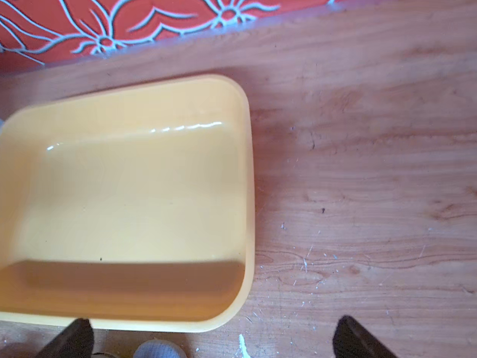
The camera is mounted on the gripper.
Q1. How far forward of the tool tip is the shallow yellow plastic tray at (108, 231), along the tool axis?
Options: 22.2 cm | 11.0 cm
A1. 22.2 cm

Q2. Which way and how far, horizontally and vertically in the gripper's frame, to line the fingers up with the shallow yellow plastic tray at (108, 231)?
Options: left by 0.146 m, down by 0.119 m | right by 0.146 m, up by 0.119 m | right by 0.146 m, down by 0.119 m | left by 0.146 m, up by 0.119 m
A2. left by 0.146 m, down by 0.119 m

